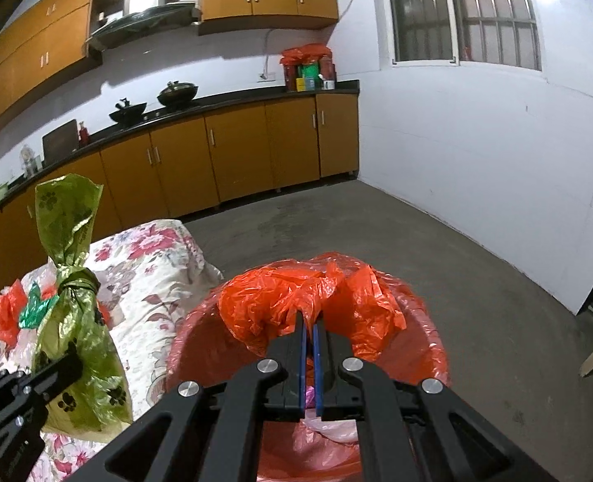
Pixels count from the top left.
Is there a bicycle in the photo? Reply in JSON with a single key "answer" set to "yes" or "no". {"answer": "no"}
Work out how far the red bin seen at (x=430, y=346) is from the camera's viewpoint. 0.2 m
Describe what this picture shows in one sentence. A black gripper holds a crumpled orange-red plastic bag over a red-lined bin in a kitchen with wooden cabinets, while a knotted green bag is held at the left near a floral cloth.
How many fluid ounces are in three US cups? 24 fluid ounces
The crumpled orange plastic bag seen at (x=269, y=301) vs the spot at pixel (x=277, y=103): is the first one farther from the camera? nope
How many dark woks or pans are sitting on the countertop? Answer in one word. Two
